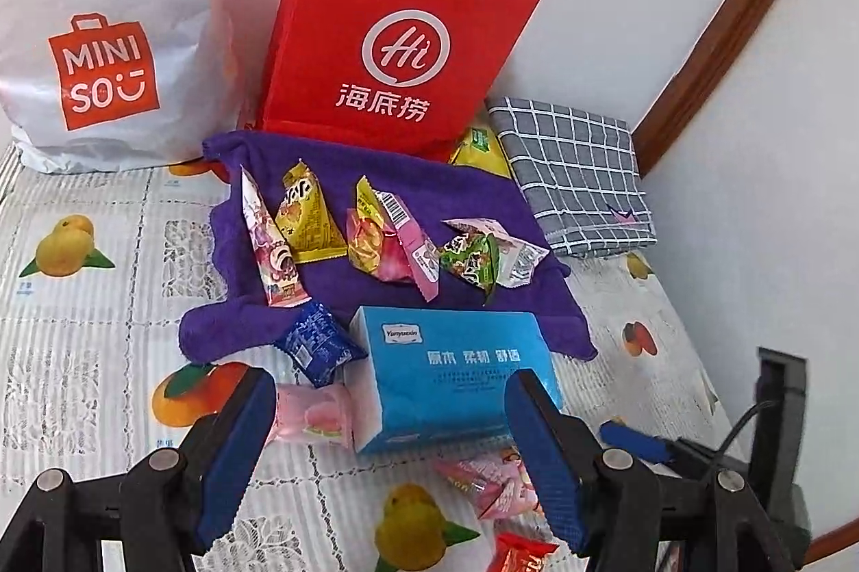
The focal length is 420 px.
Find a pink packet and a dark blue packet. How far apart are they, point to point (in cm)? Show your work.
Pink packet: pixel (309, 415), depth ≈ 25.2 cm
Dark blue packet: pixel (316, 340), depth ≈ 26.6 cm
Offset in the image plane ≈ 4.7 cm
Depth offset = 26.6 - 25.2 = 1.4 cm
Total distance = √(offset in the image plane² + depth offset²) = √(4.7² + 1.4²) = 4.9 cm
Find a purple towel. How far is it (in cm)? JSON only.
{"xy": [466, 196], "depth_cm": 49.0}
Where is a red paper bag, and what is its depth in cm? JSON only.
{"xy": [398, 46], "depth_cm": 35.0}
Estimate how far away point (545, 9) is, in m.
0.467
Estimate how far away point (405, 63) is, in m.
0.368
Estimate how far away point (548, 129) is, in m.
0.555
